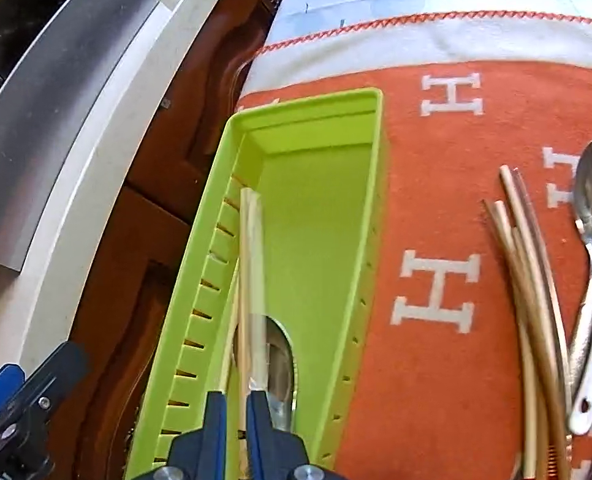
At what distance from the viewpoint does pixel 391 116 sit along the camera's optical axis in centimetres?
26.4

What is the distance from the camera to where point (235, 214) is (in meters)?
0.269

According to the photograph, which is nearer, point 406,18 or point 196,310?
point 196,310

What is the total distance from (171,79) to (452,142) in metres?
0.254

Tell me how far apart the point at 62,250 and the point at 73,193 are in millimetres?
45

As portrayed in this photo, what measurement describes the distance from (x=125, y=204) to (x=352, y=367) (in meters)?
0.243

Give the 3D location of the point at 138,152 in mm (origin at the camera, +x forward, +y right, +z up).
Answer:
(320, -141, 86)

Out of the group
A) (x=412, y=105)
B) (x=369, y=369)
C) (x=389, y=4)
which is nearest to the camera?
(x=369, y=369)

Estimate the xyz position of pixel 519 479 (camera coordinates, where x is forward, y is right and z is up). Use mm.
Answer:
(135, 120, -109)

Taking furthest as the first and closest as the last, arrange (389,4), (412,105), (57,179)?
(389,4) > (57,179) > (412,105)

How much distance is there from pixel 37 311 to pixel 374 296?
0.232 m

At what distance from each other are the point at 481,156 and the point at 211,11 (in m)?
0.347

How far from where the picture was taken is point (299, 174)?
10.92 inches

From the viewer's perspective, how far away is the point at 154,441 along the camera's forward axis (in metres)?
0.198

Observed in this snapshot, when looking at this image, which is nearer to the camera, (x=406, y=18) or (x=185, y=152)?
(x=406, y=18)

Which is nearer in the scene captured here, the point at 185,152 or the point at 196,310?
the point at 196,310

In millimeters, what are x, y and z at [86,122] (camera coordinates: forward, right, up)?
(301, -188, 119)

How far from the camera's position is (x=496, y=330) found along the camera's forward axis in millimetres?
176

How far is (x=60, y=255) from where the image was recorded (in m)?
0.238

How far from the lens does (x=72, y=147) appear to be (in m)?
0.294

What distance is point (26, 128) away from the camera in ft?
0.828

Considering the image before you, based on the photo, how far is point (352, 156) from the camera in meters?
0.263

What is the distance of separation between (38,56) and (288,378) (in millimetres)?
343
